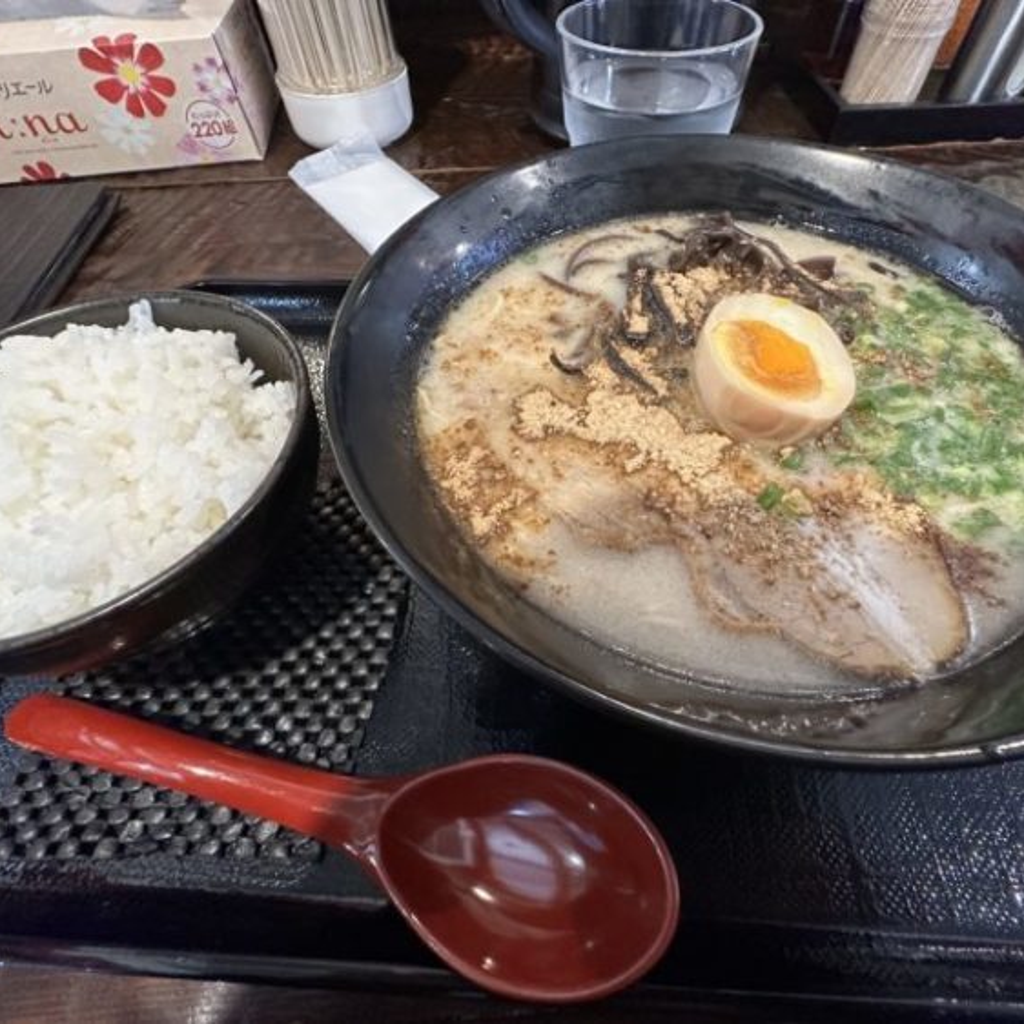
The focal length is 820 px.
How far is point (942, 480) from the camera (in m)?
0.218
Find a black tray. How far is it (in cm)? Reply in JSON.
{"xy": [917, 115], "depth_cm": 37.1}
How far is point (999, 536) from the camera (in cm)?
20.6
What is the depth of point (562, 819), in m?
0.176
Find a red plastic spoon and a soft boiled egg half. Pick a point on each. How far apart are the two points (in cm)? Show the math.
Red plastic spoon: pixel (438, 848), depth ≈ 17.7 cm
Soft boiled egg half: pixel (771, 370), depth ≈ 22.3 cm
Gap in the image plane ≈ 13.9 cm
Depth gap = 22.3 - 17.7 = 4.6 cm
Straight-line distance = √(gap in the image plane² + depth gap²) = √(13.9² + 4.6²) = 14.6 cm
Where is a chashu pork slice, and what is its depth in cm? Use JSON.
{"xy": [844, 594], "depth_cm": 19.4}
